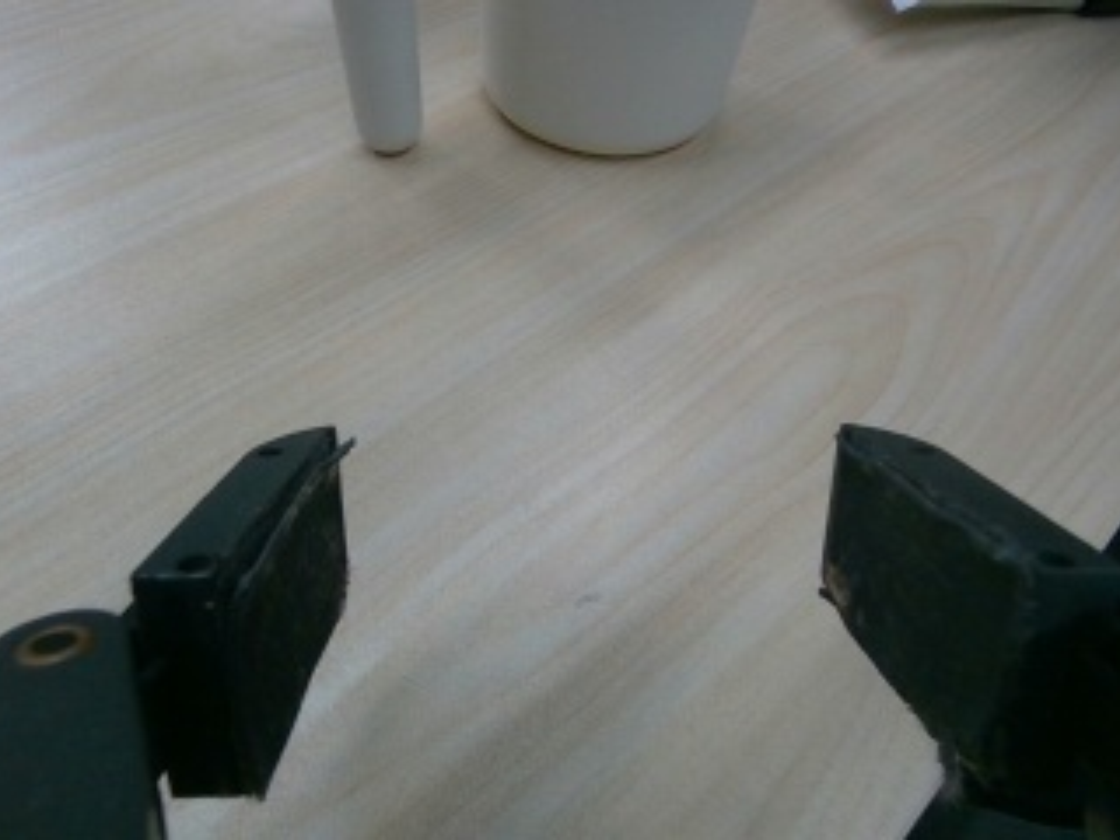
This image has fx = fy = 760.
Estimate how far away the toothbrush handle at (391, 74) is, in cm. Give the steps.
Physical span ≈ 1.7 cm
Edge pixels: (349, 78), (419, 73)
Span in pixels = sqrt((419 - 349)^2 + (78 - 73)^2) = 70 px
Depth = focal length * physical span / span in pixels = 760 * 1.7 / 70 = 18.5 cm
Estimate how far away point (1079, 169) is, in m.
0.219
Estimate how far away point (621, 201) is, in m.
0.198
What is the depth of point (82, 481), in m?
0.142
